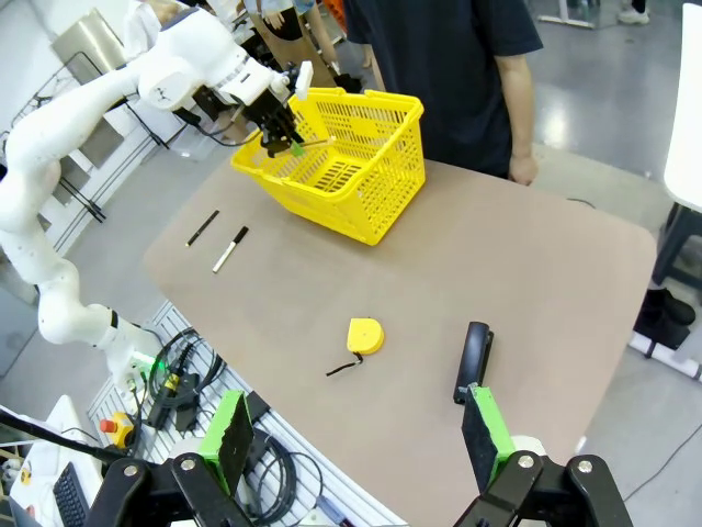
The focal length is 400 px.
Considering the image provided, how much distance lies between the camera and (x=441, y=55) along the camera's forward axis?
0.757 m

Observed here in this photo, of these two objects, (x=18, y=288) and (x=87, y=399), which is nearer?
(x=87, y=399)

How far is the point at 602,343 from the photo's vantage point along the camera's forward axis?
0.499 m

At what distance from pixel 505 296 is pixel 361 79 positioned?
9.329ft

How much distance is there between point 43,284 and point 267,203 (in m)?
0.612

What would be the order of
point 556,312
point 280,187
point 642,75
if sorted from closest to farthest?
point 556,312, point 280,187, point 642,75

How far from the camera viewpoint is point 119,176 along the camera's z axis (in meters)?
3.784

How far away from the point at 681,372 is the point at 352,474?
1366mm

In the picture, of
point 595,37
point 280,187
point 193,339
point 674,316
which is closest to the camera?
point 280,187

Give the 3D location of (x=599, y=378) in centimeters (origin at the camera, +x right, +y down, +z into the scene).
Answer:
(35.3, 14.9, 47.6)

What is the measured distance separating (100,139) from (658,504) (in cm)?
503.2

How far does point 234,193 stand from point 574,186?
62.40 inches

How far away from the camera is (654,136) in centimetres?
166.4

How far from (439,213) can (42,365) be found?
3618 mm

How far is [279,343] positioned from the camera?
73.2 centimetres

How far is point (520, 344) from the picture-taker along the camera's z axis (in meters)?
0.555

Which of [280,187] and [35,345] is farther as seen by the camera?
[35,345]

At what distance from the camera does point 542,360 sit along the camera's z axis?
1.730 feet

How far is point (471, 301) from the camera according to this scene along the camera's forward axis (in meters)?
0.626

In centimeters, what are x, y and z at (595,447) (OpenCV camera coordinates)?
(86.2, 61.4, 112.6)

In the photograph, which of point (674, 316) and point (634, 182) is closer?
point (674, 316)

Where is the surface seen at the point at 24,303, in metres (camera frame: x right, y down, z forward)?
(-3.199, 0.292, 2.941)

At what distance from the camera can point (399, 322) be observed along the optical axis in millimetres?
658
